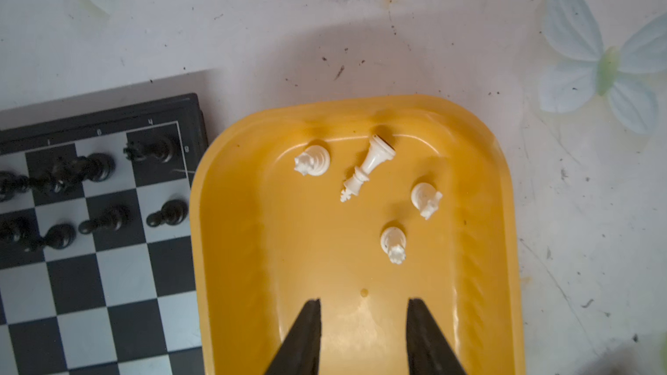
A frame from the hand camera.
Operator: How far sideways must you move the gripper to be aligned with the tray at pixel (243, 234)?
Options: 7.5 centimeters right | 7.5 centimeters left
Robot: 7.5 centimeters left
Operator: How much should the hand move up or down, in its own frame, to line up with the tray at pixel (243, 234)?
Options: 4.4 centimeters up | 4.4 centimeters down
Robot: 4.4 centimeters down
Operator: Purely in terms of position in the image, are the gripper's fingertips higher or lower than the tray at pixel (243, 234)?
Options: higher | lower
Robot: lower
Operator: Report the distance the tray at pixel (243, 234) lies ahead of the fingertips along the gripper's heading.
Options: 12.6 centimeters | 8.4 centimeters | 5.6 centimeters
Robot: 8.4 centimeters
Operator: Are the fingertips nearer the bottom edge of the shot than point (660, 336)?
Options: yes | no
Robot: no
